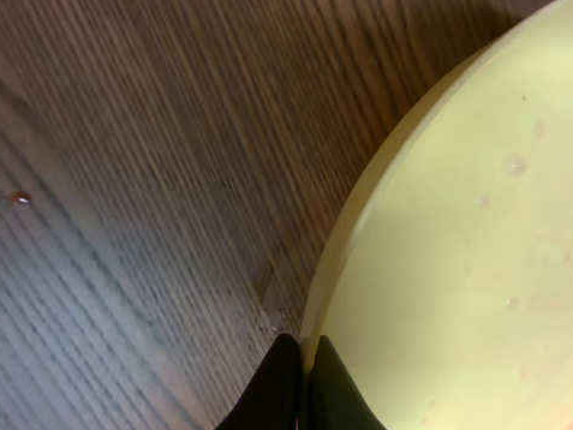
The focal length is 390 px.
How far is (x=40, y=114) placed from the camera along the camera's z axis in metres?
0.171

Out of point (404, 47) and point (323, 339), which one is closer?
point (323, 339)

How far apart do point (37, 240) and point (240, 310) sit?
0.316 feet

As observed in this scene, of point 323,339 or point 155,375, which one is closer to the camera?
point 323,339

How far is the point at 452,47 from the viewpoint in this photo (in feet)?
0.571

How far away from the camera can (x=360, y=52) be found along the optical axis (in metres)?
0.173

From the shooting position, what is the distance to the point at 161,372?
0.190m

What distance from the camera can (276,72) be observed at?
173mm

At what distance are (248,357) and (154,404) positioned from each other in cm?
5.1

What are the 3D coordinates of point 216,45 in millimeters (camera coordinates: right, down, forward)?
(-30, -74, 170)

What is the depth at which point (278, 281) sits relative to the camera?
0.186 meters

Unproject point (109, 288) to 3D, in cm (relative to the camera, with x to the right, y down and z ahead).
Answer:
(-8.1, 3.4, 18.3)

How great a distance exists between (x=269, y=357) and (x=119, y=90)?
141 millimetres

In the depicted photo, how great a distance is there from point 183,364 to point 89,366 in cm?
4.4

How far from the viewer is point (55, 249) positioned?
7.06 inches

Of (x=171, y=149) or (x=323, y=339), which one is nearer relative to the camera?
(x=323, y=339)

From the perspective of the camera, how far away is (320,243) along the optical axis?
185mm

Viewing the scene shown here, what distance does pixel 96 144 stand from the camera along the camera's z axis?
0.174m

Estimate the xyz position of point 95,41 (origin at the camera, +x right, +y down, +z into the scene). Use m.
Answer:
(-0.081, -0.074, 0.168)

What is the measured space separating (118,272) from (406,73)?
0.160 m
